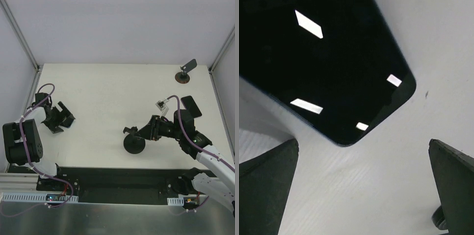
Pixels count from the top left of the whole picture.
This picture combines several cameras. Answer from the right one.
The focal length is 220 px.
| the phone at (296, 53) distance to camera | 10.9 cm |
| the phone at (296, 53) left/right from fingers | Left 3.2 cm |
